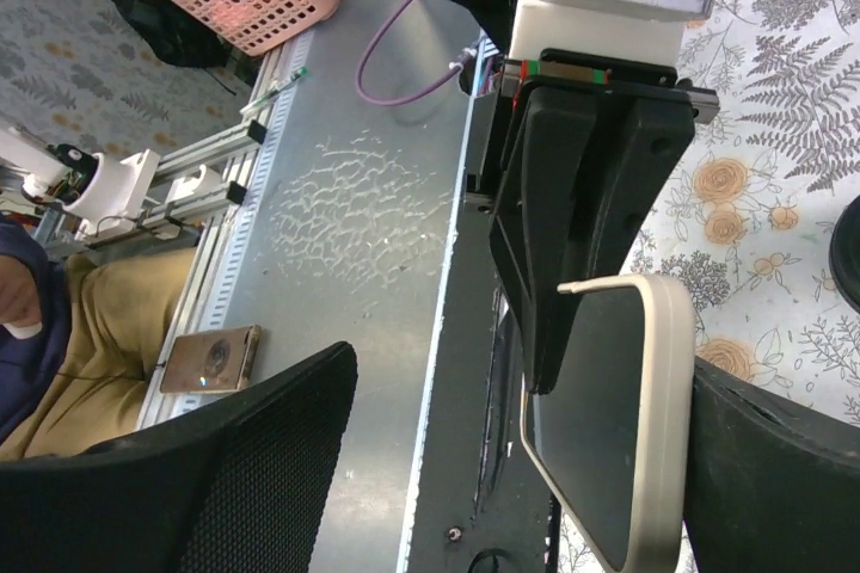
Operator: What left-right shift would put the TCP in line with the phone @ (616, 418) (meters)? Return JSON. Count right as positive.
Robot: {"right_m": 0.029}
